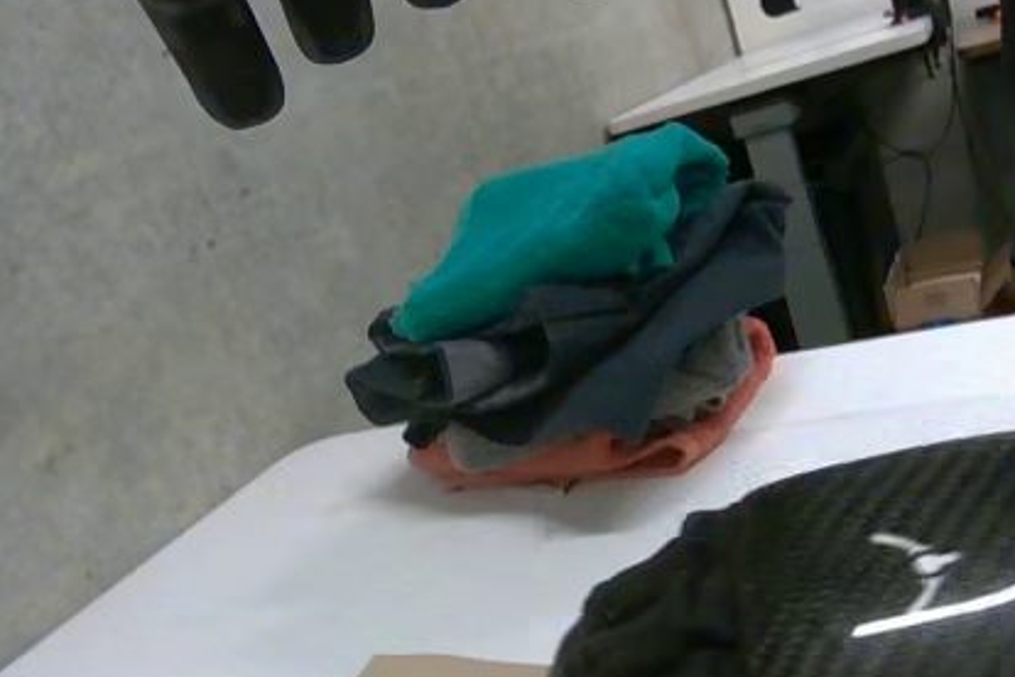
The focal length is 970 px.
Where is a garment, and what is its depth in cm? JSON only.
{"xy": [555, 374], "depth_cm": 53.8}
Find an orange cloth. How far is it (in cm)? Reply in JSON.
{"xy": [599, 455], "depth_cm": 59.7}
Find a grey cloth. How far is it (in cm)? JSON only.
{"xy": [719, 361], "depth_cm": 58.8}
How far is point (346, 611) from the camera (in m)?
0.56
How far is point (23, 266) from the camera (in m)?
0.72
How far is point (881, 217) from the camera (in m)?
2.08
